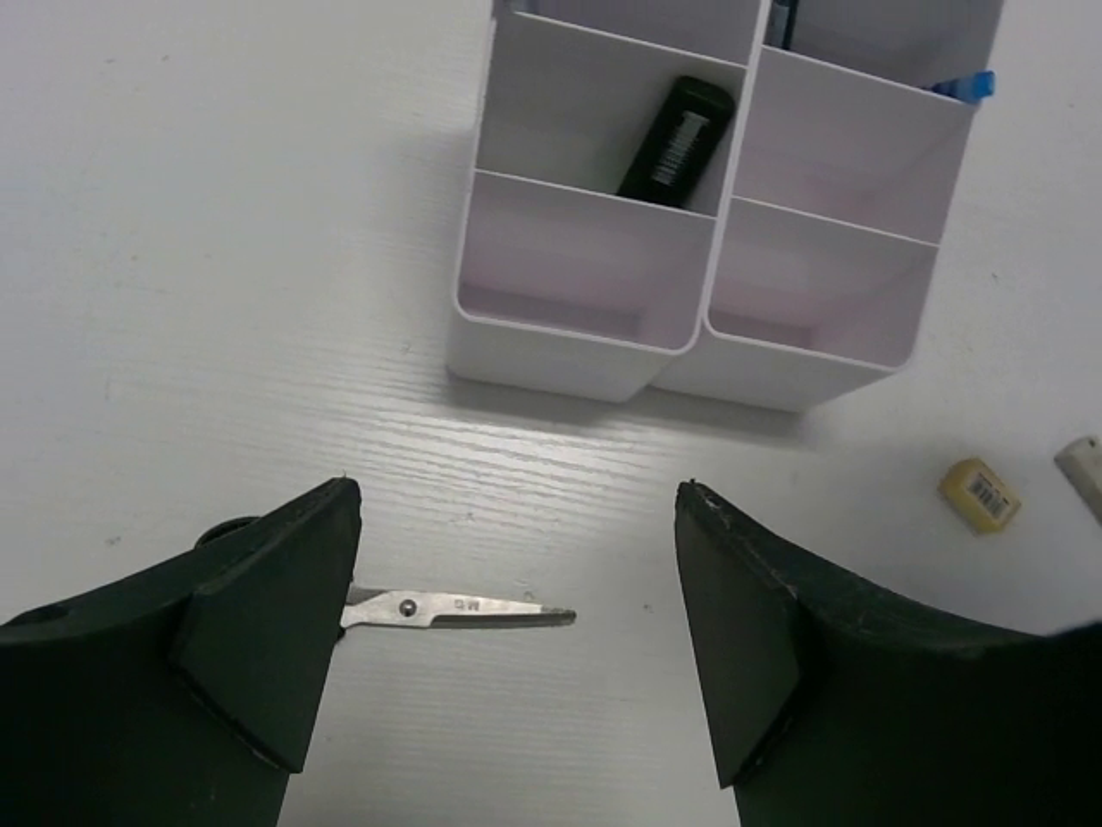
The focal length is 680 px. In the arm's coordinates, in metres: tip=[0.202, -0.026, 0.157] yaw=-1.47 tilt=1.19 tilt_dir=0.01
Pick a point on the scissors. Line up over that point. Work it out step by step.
Scissors: at (457, 610)
Where the gripper would land: (451, 559)
Error right in the image ≈ 0.003 m
Error up in the image ≈ -0.021 m
Image right, in the arm's axes = (cos(yaw), sin(yaw)) = (cos(-1.47), sin(-1.47)) = (0.101, -0.995)
Image up, in the arm's axes = (-sin(yaw), cos(yaw)) = (0.995, 0.101)
Move = error right * image right + error up * image up = 0.003 * (0.101, -0.995) + (-0.021) * (0.995, 0.101) = (-0.021, -0.005) m
New position = tip + move = (0.202, -0.026) + (-0.021, -0.005) = (0.181, -0.031) m
Length of the move = sqrt((-0.021)^2 + (-0.005)^2) = 0.022 m
Lined up before moving (within 0.02 m)? 0.022 >= 0.02, so no
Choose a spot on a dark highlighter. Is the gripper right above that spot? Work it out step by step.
Dark highlighter: at (681, 138)
Where the gripper would land: (451, 559)
Error right in the image ≈ 0.073 m
Error up in the image ≈ 0.150 m
Image right, in the arm's axes = (cos(yaw), sin(yaw)) = (cos(-1.47), sin(-1.47)) = (0.101, -0.995)
Image up, in the arm's axes = (-sin(yaw), cos(yaw)) = (0.995, 0.101)
Move = error right * image right + error up * image up = 0.073 * (0.101, -0.995) + 0.150 * (0.995, 0.101) = (0.157, -0.057) m
New position = tip + move = (0.202, -0.026) + (0.157, -0.057) = (0.359, -0.083) m
Length of the move = sqrt(0.157^2 + (-0.057)^2) = 0.167 m
Lined up (within 0.02 m)? 0.167 >= 0.02, so no
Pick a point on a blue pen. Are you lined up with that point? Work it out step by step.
Blue pen: at (966, 85)
Where the gripper would land: (451, 559)
Error right in the image ≈ 0.178 m
Error up in the image ≈ 0.171 m
Image right, in the arm's axes = (cos(yaw), sin(yaw)) = (cos(-1.47), sin(-1.47)) = (0.101, -0.995)
Image up, in the arm's axes = (-sin(yaw), cos(yaw)) = (0.995, 0.101)
Move = error right * image right + error up * image up = 0.178 * (0.101, -0.995) + 0.171 * (0.995, 0.101) = (0.188, -0.160) m
New position = tip + move = (0.202, -0.026) + (0.188, -0.160) = (0.390, -0.186) m
Length of the move = sqrt(0.188^2 + (-0.160)^2) = 0.247 m
Lined up (within 0.02 m)? 0.247 >= 0.02, so no
